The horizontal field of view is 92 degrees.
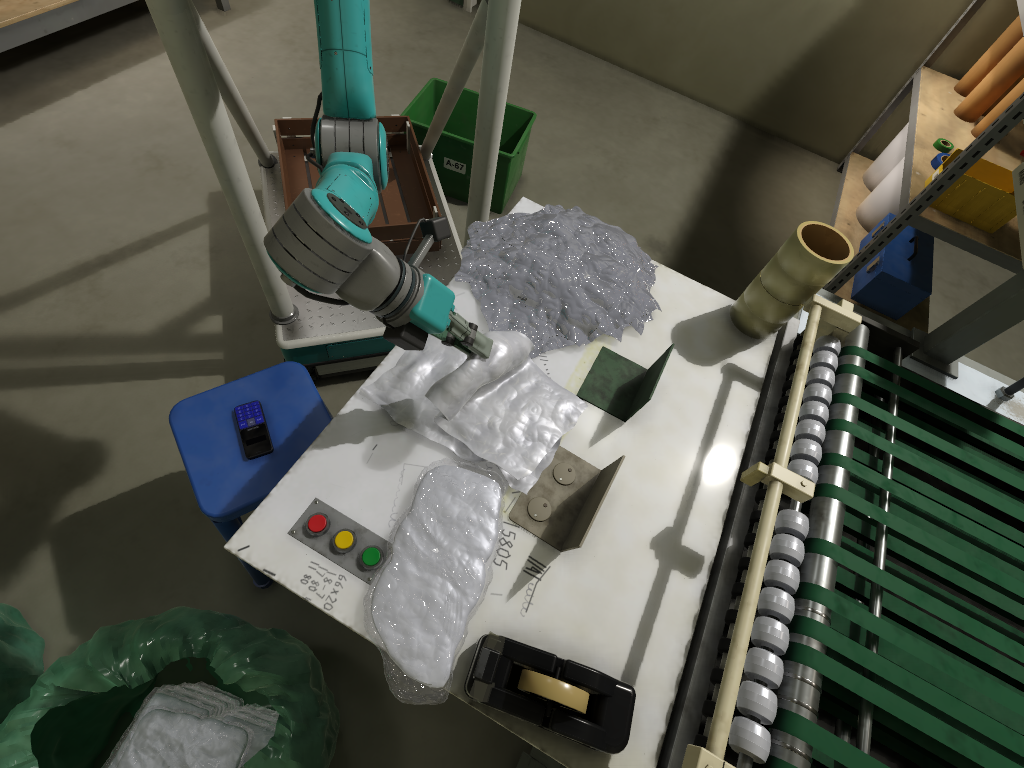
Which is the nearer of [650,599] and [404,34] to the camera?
[650,599]

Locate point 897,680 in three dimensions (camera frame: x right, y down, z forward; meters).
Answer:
(0.406, 0.312, 0.521)

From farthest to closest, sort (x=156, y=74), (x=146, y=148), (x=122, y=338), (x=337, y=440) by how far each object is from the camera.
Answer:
(x=156, y=74) → (x=146, y=148) → (x=122, y=338) → (x=337, y=440)

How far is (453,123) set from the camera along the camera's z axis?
2.101 m

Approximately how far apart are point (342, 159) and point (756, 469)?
0.665m

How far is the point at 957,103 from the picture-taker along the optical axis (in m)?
2.057

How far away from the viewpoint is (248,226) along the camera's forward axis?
105.7 cm

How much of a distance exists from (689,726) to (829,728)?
0.269m

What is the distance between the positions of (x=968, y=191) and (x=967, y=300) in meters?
0.987

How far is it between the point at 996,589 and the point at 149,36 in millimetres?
3403

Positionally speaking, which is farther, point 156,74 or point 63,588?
point 156,74

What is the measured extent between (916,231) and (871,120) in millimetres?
848

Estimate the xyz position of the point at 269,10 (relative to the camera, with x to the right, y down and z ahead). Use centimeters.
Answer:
(-124.8, -192.3, 254.8)

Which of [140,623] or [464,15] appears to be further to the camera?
[464,15]

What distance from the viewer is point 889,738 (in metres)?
0.574

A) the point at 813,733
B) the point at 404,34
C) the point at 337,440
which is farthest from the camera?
the point at 404,34

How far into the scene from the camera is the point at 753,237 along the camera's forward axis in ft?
7.326

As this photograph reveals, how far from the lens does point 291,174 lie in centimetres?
160.8

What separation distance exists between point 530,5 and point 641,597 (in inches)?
128.22

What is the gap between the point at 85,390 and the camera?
1.403 meters

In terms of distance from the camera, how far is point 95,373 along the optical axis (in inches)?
56.42

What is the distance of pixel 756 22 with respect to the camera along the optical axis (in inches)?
94.32

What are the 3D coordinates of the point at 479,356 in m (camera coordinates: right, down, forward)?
(-0.041, -0.035, 0.625)
